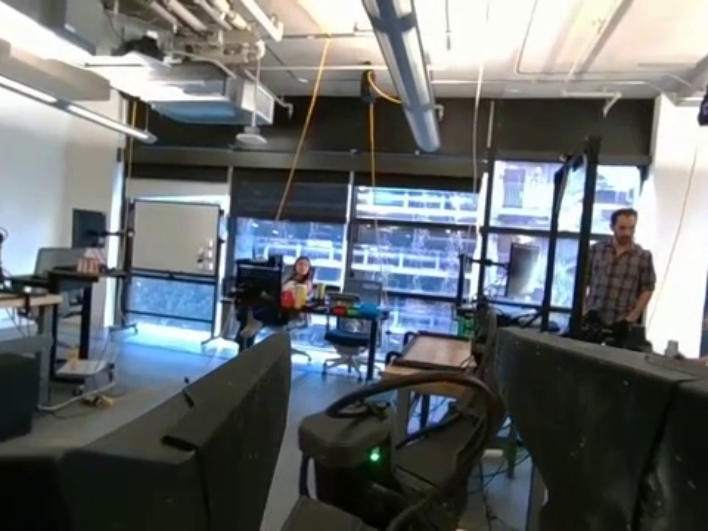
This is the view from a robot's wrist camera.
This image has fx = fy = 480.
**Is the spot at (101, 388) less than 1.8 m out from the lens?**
no

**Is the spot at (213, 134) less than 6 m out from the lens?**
yes

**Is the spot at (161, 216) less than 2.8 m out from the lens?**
no

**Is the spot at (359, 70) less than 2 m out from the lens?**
no

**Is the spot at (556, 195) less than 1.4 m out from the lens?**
no

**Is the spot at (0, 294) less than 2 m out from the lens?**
no

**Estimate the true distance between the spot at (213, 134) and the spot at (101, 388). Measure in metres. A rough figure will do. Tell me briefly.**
Roughly 2.6 m.

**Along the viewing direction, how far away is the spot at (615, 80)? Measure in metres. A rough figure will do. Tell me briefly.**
Close to 3.8 m.

